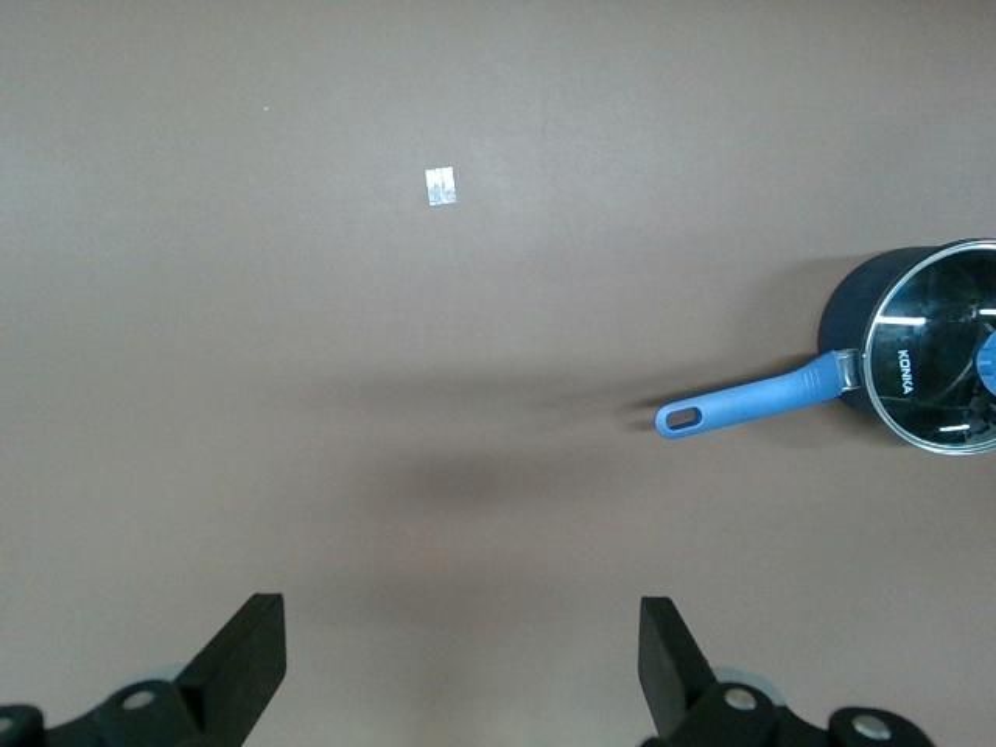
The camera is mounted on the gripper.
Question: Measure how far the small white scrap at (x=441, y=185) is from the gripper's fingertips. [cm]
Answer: ~43.6 centimeters

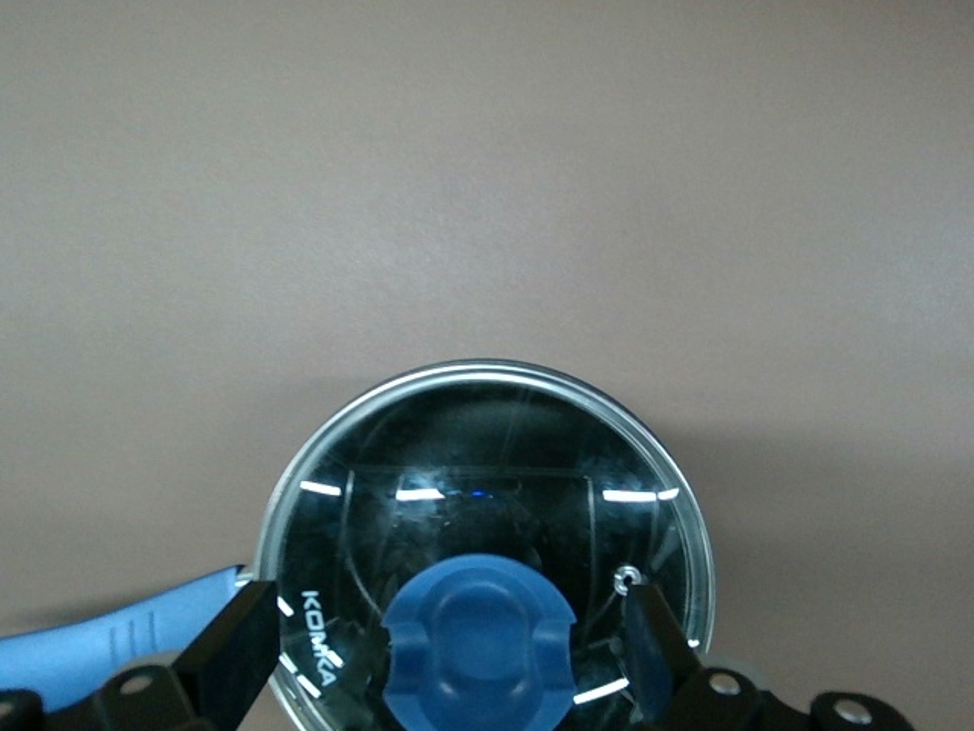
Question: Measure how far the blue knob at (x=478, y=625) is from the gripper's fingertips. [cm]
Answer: ~1.8 centimeters

